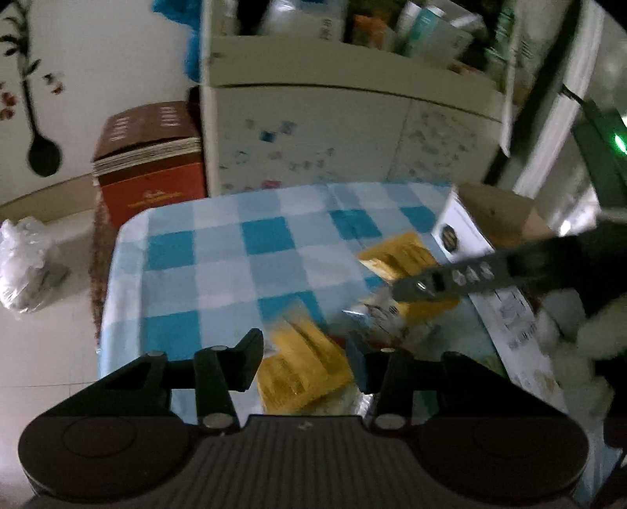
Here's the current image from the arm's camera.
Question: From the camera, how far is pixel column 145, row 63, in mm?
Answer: 514 mm

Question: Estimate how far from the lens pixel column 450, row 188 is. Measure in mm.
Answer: 470 mm

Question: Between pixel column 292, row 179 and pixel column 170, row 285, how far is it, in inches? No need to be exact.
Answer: 8 in

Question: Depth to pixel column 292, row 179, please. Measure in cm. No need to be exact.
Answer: 38 cm

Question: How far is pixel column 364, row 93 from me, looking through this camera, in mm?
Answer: 315 mm

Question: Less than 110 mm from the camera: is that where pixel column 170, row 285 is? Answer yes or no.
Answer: no

